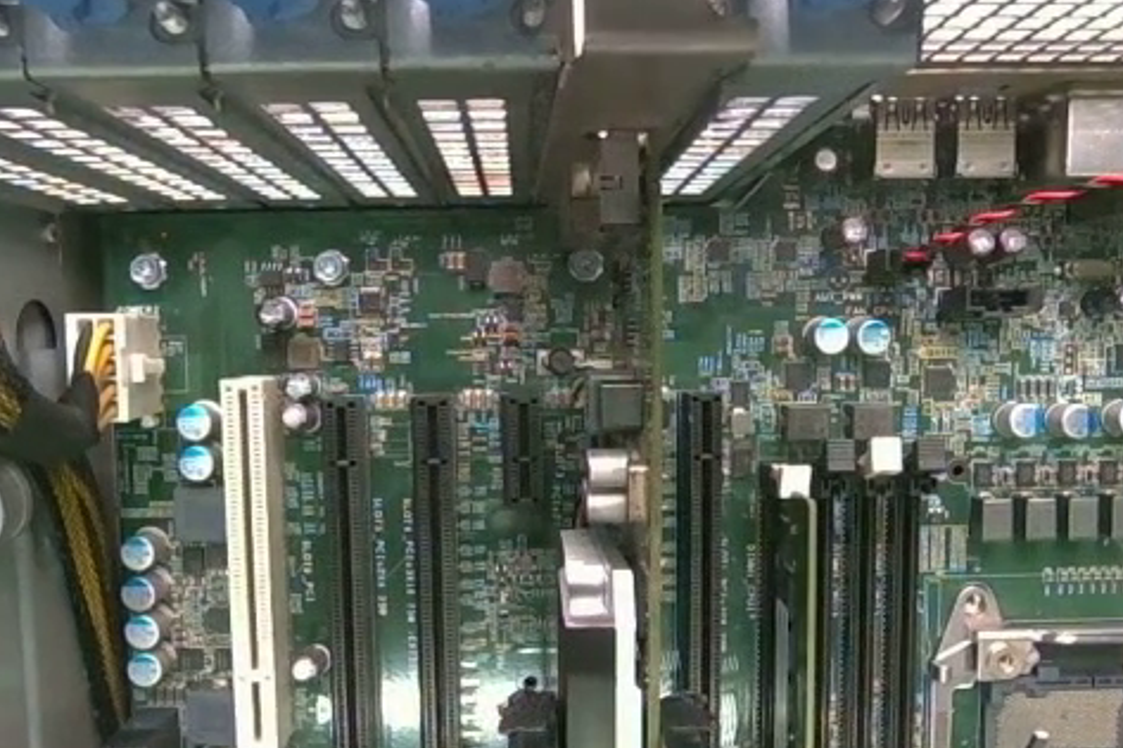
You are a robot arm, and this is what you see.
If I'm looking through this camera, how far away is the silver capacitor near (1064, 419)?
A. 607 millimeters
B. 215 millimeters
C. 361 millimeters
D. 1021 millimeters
B

